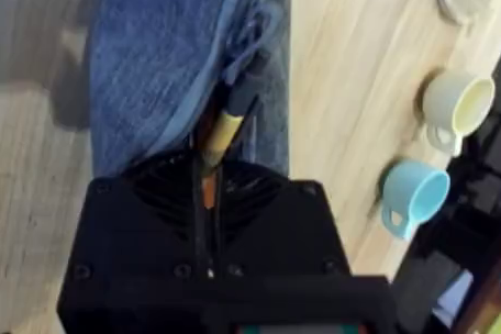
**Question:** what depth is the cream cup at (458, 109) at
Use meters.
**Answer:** 0.374 meters.

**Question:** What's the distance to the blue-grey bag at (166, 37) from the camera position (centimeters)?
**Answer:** 17.5 centimeters.

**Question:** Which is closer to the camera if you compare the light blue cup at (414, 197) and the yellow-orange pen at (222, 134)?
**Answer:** The yellow-orange pen.

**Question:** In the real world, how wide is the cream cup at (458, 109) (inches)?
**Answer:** 2.5 inches.

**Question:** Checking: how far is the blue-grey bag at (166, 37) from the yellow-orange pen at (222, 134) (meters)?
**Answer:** 0.049 meters.

